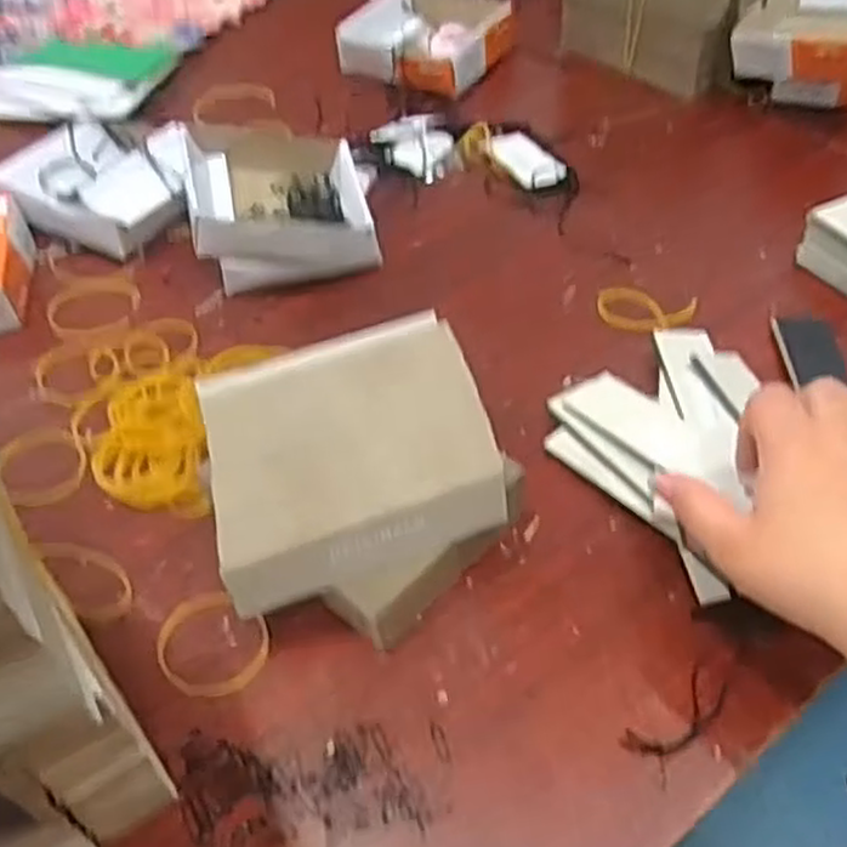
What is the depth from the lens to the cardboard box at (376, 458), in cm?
41.5
